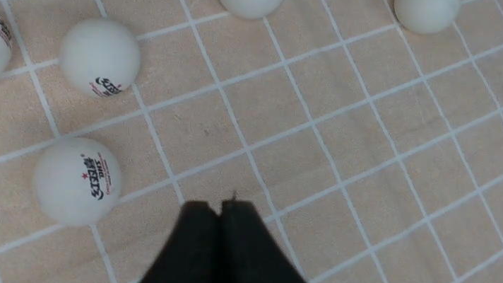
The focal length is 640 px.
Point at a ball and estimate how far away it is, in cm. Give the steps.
Location: (76, 172)
Edge pixels: (33, 182), (121, 182)
Apparent size = 121 - 33 = 88 px
Physical size ≈ 3.9 cm
Distance = focal length * physical size / apparent size = 640 * 3.9 / 88 = 28.4 cm
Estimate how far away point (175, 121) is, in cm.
34.8
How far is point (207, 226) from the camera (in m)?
0.102
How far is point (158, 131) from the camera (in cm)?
34.3
